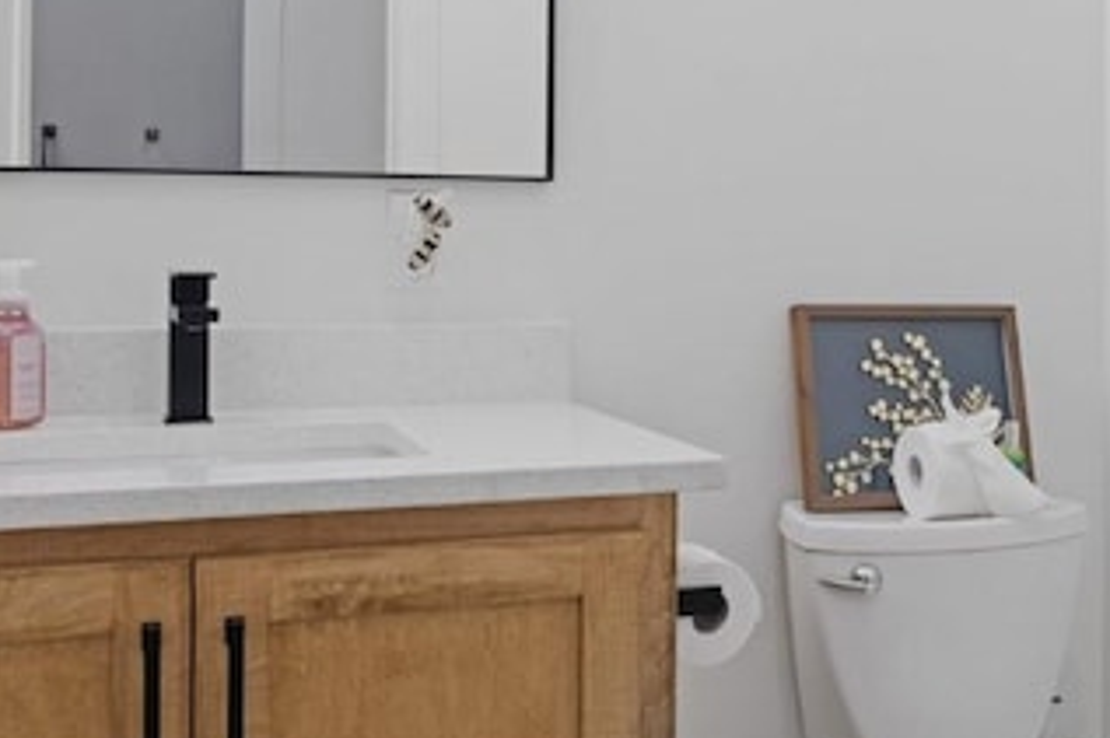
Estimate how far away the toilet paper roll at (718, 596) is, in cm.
178.6
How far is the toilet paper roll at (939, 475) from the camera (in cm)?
224.8
